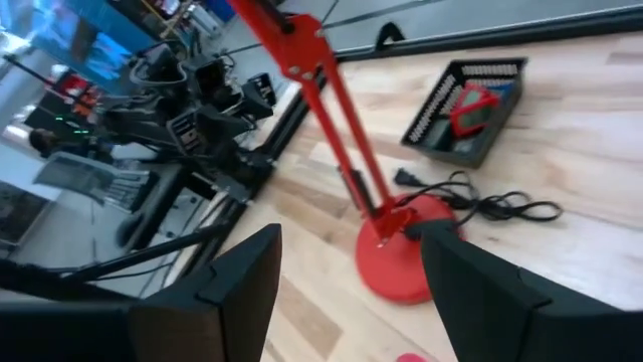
Q: Estimate how far the surface at (x=64, y=141) lies from the surface at (x=301, y=60) in the physical scene. (in mm)
A: 4074
Q: What's the distance to the surface at (x=64, y=141) from the camera position? (in mm)
A: 3343
Q: As seen in the photo, which lies farther from the camera: the surface at (x=364, y=308) or the surface at (x=316, y=49)?
A: surface at (x=364, y=308)
Q: Tell me the distance from the camera to the surface at (x=514, y=284). (in mm)
A: 67
Q: Tell me the distance from the camera to the surface at (x=101, y=296). (in mm)
A: 638
Q: Given the surface at (x=80, y=134) and the surface at (x=301, y=60), return the one closer to the camera.
A: surface at (x=301, y=60)
Q: What's the length of the vector from the surface at (x=80, y=134) to the surface at (x=514, y=284)? (in mm)
A: 4214
